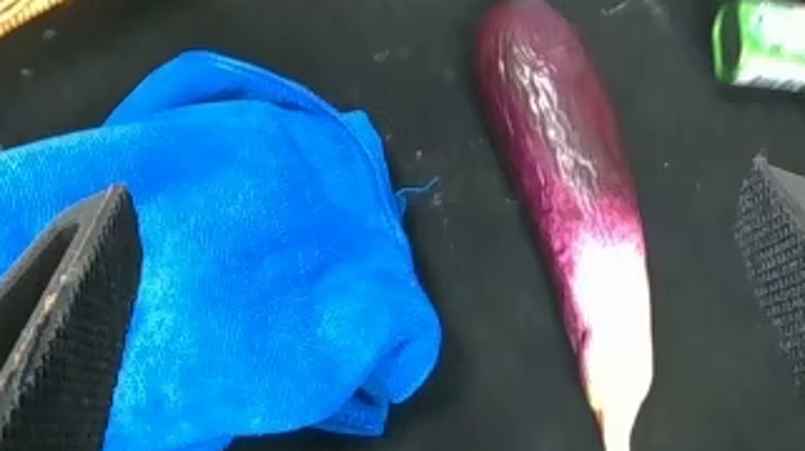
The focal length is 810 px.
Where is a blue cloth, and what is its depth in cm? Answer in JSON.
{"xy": [284, 321], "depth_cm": 24.5}
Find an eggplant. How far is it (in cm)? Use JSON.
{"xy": [542, 93], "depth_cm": 28.6}
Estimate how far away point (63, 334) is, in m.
0.091
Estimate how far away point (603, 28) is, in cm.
33.6
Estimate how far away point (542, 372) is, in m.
0.297
